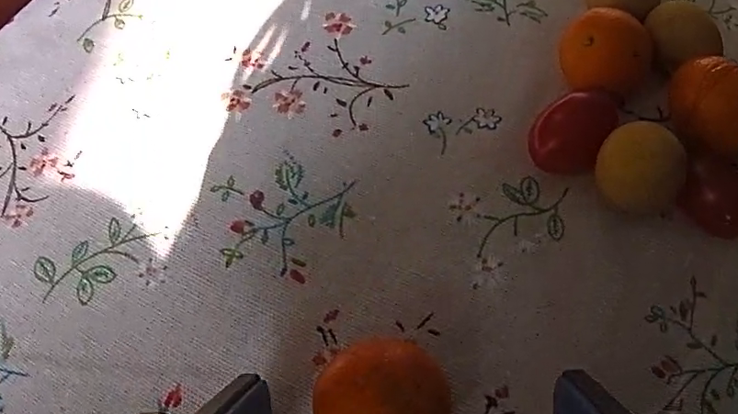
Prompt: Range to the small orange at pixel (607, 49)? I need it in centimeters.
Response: 19.5 centimeters

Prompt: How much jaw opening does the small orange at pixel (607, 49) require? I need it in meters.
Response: 0.029 meters

